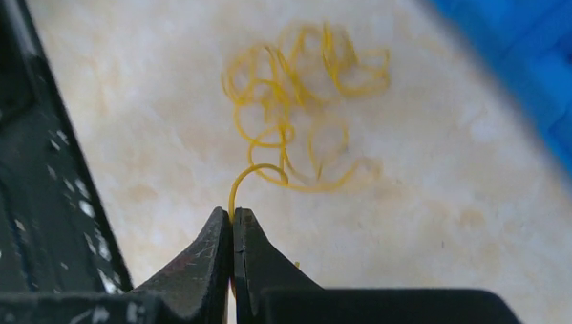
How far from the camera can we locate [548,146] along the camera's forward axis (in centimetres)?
23.8

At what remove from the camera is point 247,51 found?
29.9cm

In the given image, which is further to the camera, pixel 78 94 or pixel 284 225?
pixel 78 94

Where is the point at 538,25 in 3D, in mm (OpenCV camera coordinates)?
(120, -65, 207)

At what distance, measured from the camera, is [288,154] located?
0.911ft

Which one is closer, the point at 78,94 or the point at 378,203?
the point at 378,203

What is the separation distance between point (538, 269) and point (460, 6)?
0.154 m

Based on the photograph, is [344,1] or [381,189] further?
[344,1]

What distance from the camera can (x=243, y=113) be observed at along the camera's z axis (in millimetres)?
288

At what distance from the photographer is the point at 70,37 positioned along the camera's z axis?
32.5 cm

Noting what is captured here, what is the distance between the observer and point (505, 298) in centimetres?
24.3

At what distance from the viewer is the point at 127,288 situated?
0.269m

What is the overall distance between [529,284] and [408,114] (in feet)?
0.389

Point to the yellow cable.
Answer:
[290,108]

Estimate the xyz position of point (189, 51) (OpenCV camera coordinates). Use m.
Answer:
(-0.073, -0.084, 0.306)

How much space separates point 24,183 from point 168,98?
128 millimetres

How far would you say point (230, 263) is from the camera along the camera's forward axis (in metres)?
0.103

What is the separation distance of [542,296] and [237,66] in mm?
235
